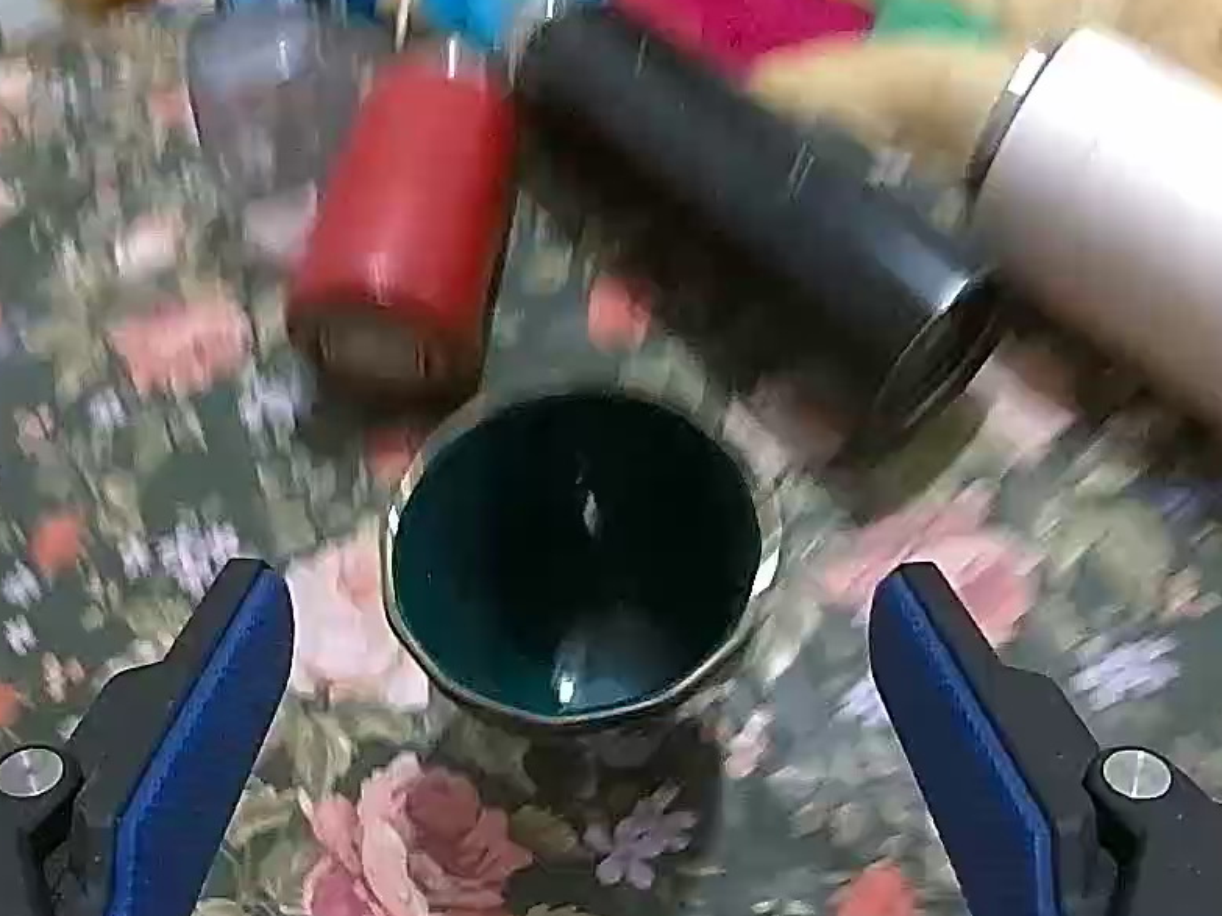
Operator: If the image were rotated 180 degrees, which side would the red bottle at (x=403, y=227) be on, left or right?
(1) left (2) right
Robot: (2)
Operator: Going from the bottom of the image toward the top, which do you get to later: the red bottle at (x=403, y=227) or the cup?
(1) the cup (2) the red bottle
Robot: (2)
Operator: Of the red bottle at (x=403, y=227) and the white flask at (x=1196, y=242), how many sit further right in the photo than the white flask at (x=1196, y=242): none or one?
(1) none (2) one
Robot: (1)
Operator: With a barrier placed midway between the cup and the white flask at (x=1196, y=242), which side of it in the image, right or left, would the arm reach to grab the white flask at (x=1196, y=242)?
(1) left (2) right
Robot: (2)
